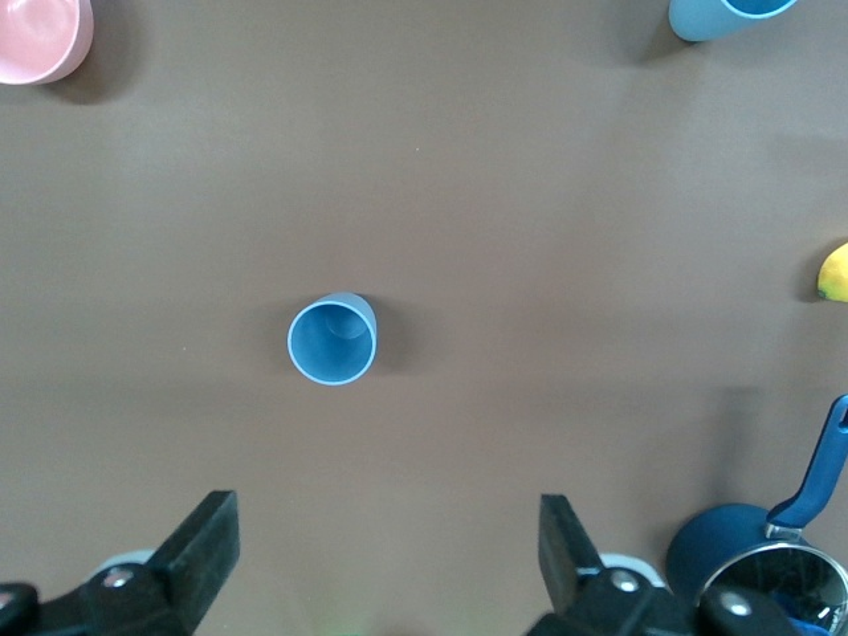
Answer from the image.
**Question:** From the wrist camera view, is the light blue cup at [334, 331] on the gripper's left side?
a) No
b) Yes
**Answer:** b

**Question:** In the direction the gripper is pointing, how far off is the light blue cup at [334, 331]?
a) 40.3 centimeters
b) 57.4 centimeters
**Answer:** a

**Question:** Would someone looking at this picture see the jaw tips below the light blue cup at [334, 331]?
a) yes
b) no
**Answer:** a

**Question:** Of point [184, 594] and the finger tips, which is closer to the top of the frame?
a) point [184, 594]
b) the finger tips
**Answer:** b

